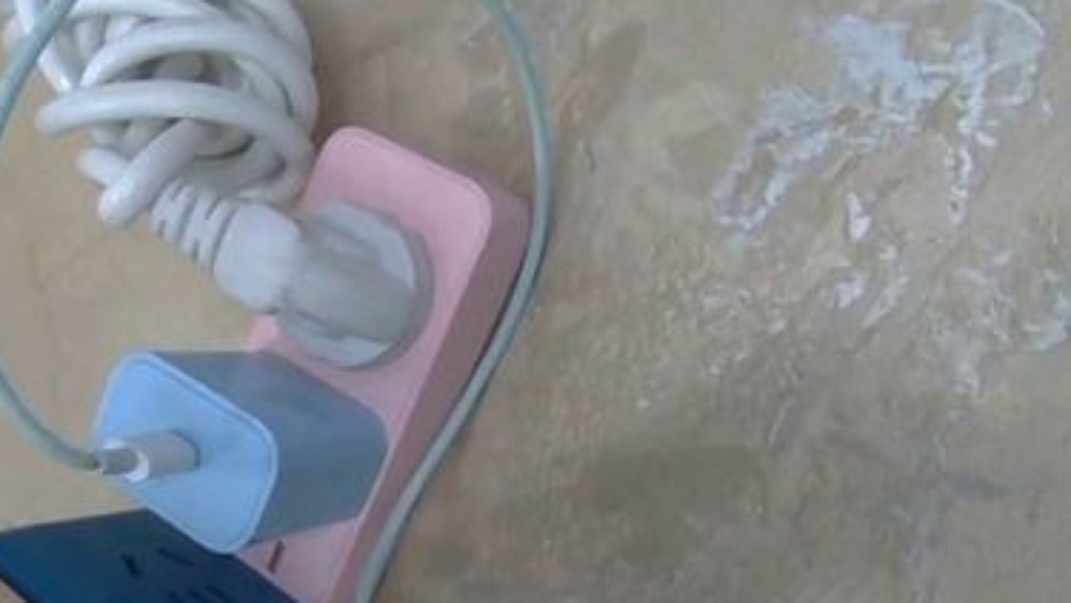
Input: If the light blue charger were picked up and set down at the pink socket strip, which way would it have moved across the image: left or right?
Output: right
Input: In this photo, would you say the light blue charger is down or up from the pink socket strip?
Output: down
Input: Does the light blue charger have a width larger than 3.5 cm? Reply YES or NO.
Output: YES
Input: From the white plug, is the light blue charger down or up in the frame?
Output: down
